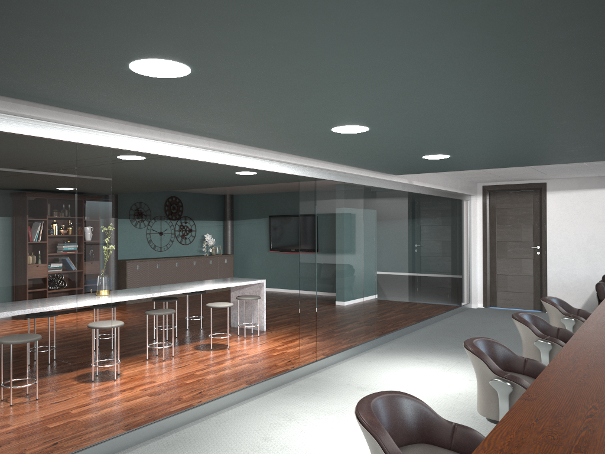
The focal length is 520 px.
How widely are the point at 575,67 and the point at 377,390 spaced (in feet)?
10.3

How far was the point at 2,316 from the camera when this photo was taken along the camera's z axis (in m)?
2.69

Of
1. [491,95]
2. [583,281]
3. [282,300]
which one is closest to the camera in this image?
[491,95]

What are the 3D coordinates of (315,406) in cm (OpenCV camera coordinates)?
(10, 139, 407)

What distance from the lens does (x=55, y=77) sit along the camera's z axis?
2.28m

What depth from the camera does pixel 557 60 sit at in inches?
81.6

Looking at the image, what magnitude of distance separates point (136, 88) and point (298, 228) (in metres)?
8.94

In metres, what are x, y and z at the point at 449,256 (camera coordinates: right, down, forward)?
(2.34, 0.47, 8.32)

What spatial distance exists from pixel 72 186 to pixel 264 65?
154 cm

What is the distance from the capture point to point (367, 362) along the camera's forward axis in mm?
5434

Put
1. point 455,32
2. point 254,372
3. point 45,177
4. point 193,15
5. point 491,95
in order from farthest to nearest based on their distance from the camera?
point 254,372
point 45,177
point 491,95
point 455,32
point 193,15

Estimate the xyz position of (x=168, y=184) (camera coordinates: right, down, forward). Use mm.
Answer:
(-1901, -609, 7444)

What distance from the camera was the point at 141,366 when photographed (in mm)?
5302

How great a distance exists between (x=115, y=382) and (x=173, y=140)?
2.47 metres

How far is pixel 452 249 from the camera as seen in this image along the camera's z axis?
844 centimetres

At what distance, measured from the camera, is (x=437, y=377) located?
486cm

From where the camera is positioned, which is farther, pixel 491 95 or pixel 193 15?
pixel 491 95

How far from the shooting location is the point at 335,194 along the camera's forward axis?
543 cm

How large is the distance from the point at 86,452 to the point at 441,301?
5.99 m

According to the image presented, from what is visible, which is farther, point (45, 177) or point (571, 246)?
point (571, 246)

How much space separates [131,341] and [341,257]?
291 centimetres

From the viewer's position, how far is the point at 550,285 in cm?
858

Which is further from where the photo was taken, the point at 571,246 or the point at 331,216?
the point at 571,246
